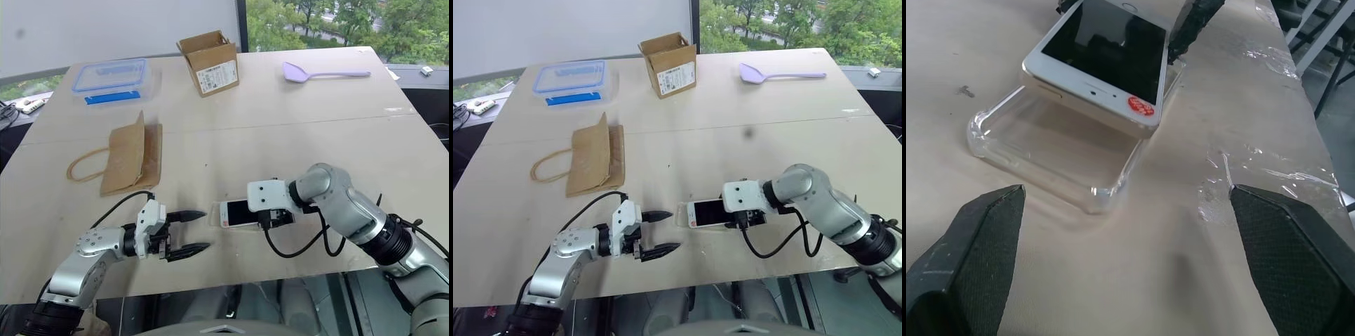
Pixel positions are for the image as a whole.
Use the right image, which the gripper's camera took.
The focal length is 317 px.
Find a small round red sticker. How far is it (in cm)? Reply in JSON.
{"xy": [1142, 108], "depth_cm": 12.4}
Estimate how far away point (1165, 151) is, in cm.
14.0
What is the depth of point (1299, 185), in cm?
14.9
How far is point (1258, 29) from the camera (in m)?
0.276
